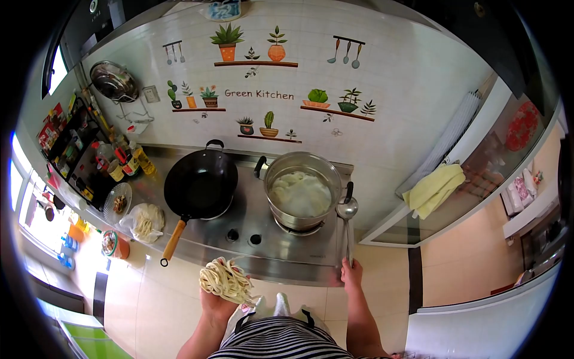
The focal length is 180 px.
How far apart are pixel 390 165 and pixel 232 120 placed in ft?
2.490

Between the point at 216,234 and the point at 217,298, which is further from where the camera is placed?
the point at 216,234

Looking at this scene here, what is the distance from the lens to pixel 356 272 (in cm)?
51.3

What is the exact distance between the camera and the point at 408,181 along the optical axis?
848 mm

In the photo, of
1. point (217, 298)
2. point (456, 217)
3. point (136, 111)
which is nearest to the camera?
point (217, 298)

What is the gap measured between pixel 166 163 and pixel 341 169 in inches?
48.09

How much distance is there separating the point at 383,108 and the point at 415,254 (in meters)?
1.498

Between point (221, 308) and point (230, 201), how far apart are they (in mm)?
463

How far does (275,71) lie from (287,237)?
2.194 feet

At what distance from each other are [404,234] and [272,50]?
5.913ft

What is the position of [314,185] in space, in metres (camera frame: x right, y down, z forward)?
(0.085, 0.017, 0.703)

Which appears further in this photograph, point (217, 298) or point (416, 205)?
point (416, 205)

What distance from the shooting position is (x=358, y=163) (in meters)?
0.830

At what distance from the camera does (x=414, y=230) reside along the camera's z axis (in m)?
1.623

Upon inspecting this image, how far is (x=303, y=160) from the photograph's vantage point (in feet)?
2.252

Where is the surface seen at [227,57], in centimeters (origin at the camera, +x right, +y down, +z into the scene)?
(-20.8, -39.4, 46.5)

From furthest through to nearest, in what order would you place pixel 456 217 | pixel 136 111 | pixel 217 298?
pixel 456 217 > pixel 136 111 > pixel 217 298

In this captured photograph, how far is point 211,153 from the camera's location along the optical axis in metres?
0.695

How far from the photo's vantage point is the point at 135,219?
592mm

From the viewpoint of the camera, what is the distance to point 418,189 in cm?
67.5

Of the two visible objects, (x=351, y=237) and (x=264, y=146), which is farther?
(x=264, y=146)

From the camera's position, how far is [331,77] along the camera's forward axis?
51.0cm

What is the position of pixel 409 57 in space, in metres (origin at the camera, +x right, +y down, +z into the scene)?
(0.370, -0.392, 0.397)
